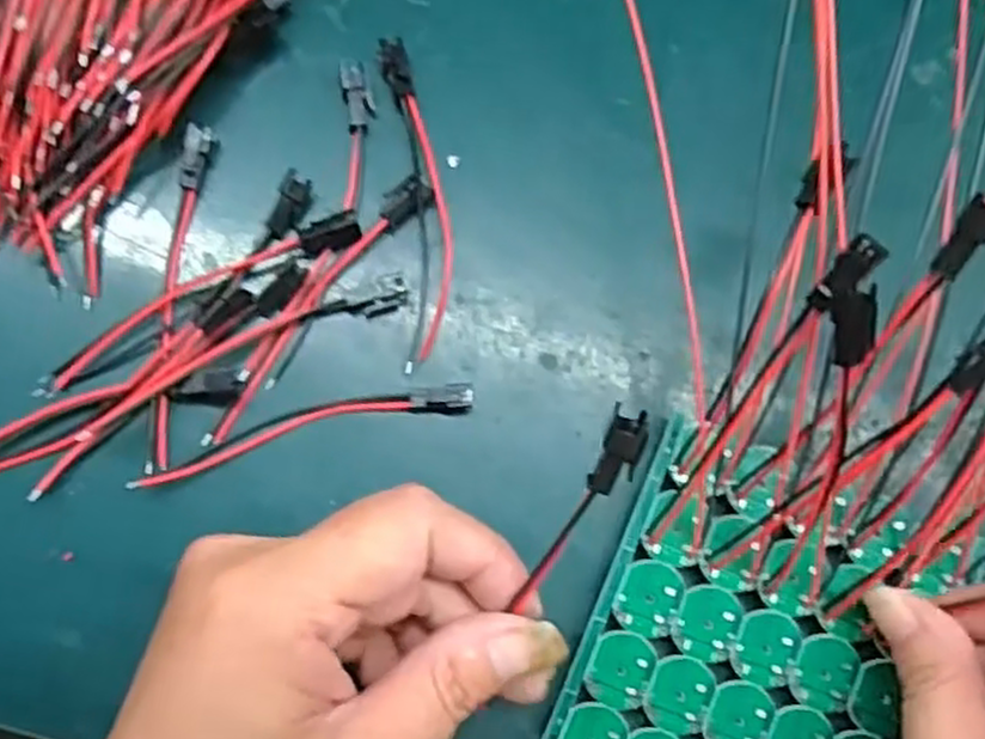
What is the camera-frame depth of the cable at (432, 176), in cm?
27.4
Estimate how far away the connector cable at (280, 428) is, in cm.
26.8
